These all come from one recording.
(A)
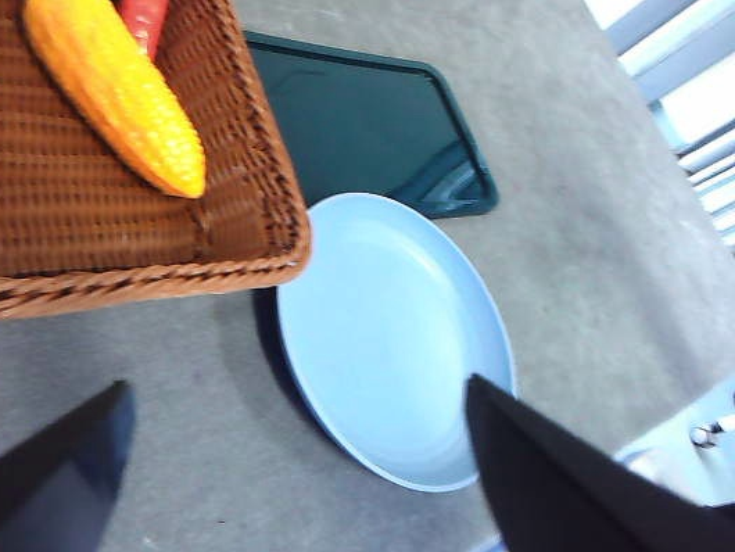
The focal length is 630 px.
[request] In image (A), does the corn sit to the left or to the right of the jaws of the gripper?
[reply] left
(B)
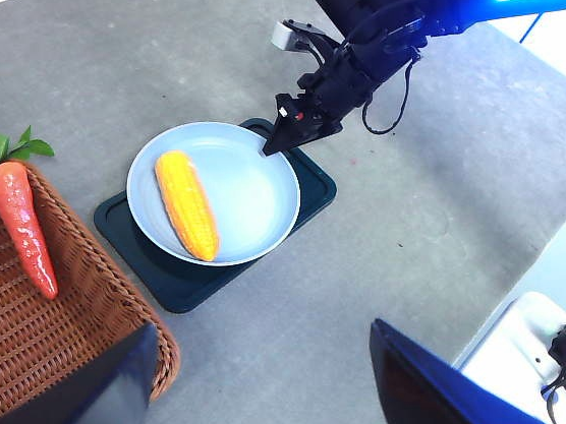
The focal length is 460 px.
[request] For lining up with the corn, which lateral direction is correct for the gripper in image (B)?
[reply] left
